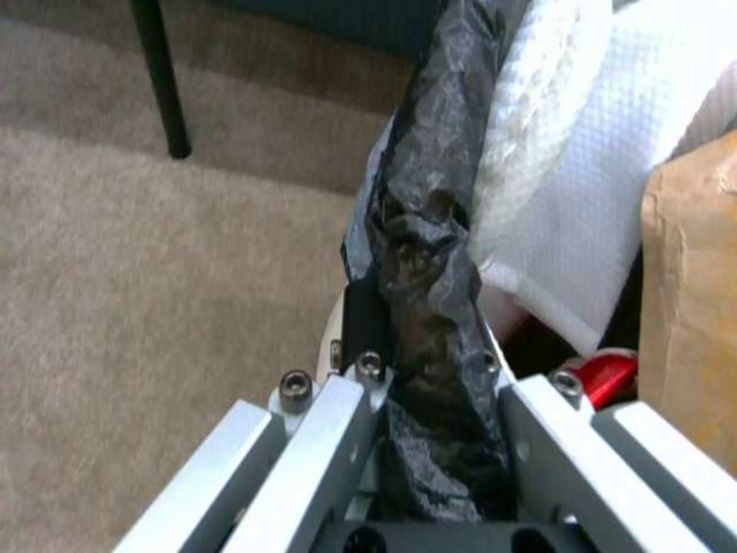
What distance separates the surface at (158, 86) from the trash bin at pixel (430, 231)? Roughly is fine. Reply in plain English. Roughly 39 centimeters in a straight line.
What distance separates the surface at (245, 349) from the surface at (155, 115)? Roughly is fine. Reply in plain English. Roughly 26 centimeters in a straight line.
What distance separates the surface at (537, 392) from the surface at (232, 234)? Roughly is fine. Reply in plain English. Roughly 41 centimeters in a straight line.
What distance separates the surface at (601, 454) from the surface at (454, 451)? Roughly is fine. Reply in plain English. Roughly 3 centimeters in a straight line.
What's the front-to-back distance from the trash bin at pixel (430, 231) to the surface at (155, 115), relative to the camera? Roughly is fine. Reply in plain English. Depth difference is 37 centimeters.
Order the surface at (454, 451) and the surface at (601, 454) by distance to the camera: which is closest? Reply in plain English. Going with the surface at (601, 454).
